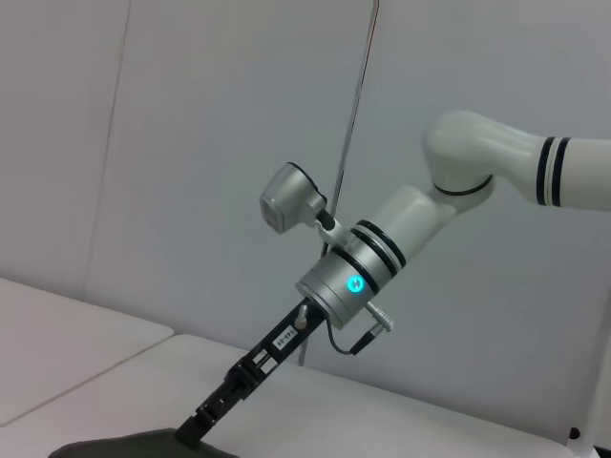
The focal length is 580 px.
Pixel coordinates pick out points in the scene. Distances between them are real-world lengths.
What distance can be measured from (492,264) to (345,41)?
1.226ft

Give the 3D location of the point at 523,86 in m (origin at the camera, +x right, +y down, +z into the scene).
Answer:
(0.296, -0.193, 0.773)

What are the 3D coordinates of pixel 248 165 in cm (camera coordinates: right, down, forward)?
(-7.6, -10.2, 87.8)

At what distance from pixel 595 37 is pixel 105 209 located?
74.9 centimetres

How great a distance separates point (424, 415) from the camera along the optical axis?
780 millimetres

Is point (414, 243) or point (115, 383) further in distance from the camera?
point (115, 383)

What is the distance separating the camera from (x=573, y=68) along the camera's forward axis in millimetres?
757

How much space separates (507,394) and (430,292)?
17.5 cm

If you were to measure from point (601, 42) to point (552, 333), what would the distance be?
385 mm

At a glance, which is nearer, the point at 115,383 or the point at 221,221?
the point at 115,383

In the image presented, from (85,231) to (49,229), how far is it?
0.066 m

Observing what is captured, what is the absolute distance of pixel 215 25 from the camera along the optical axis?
2.850 ft

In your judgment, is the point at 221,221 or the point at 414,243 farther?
the point at 221,221

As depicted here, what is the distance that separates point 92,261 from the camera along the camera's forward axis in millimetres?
962

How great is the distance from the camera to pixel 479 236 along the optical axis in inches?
31.74

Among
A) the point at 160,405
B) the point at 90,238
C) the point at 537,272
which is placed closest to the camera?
the point at 160,405

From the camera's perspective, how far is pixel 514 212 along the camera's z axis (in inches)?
31.22

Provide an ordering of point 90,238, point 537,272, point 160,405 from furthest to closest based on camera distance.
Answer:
point 90,238 → point 537,272 → point 160,405

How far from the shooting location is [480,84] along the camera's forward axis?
786 millimetres

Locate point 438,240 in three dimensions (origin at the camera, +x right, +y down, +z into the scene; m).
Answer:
(0.197, 0.011, 0.820)

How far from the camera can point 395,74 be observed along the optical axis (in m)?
0.811

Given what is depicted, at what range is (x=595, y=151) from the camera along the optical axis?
1.520ft

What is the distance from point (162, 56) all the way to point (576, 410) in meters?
0.781
